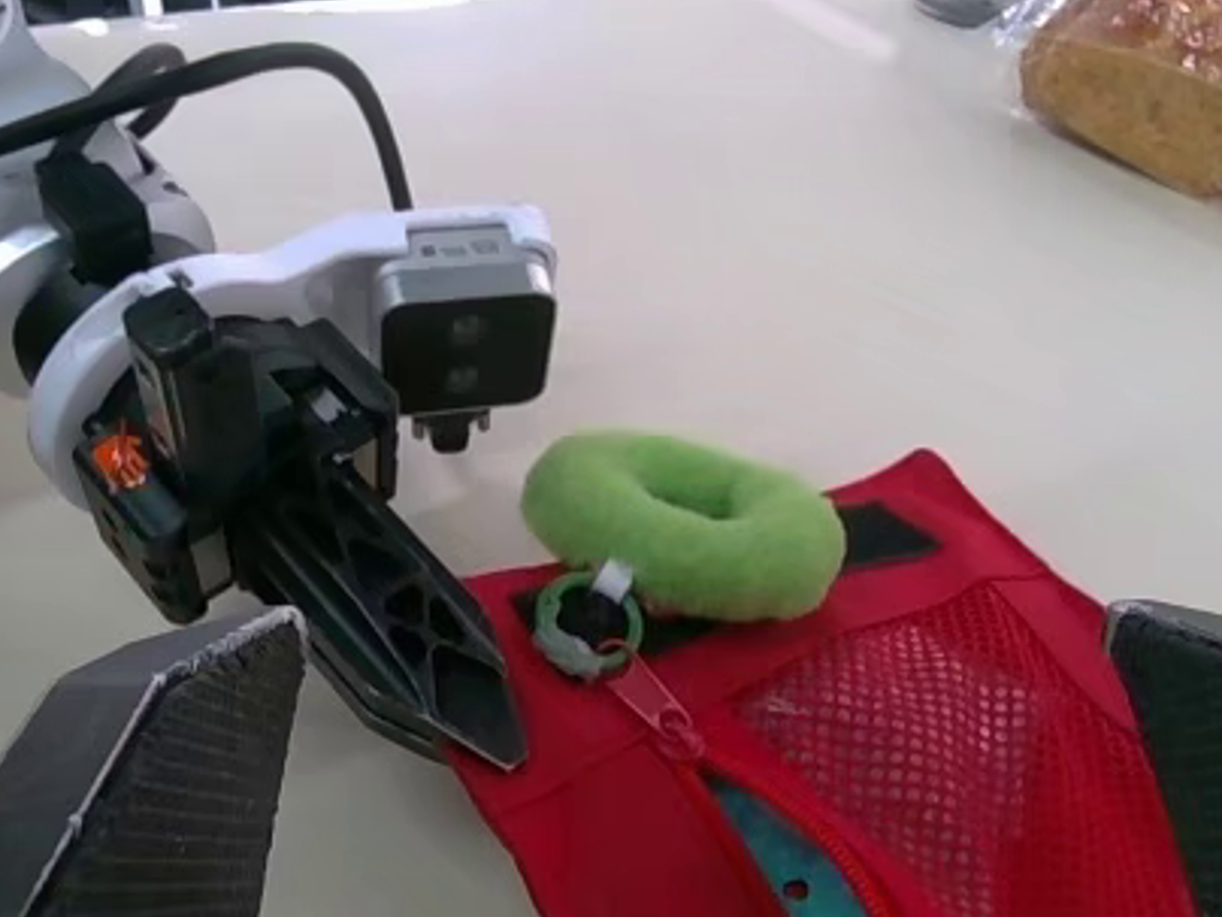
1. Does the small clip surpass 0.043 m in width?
No
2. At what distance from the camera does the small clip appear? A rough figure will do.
Approx. 0.26 m
